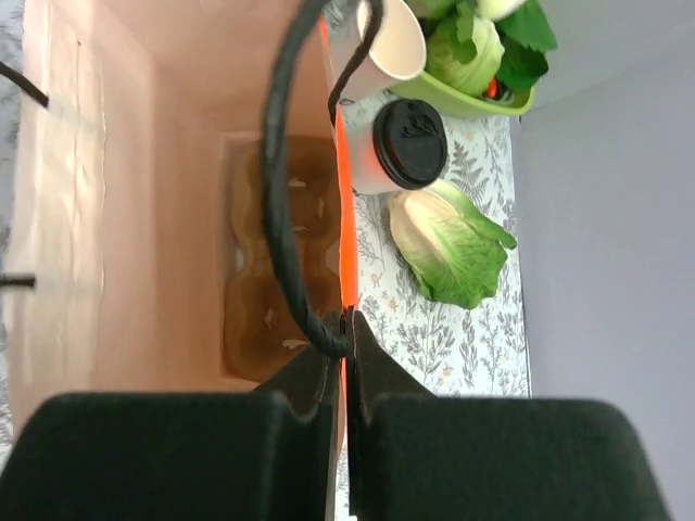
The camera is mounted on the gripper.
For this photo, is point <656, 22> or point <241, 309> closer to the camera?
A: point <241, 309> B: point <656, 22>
A

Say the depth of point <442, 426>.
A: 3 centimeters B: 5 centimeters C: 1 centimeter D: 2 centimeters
A

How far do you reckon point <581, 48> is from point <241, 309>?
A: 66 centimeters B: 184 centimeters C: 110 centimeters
A

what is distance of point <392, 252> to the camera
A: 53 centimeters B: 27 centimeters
A

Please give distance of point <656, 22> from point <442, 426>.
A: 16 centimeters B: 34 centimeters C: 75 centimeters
C

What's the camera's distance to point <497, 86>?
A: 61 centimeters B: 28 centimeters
A

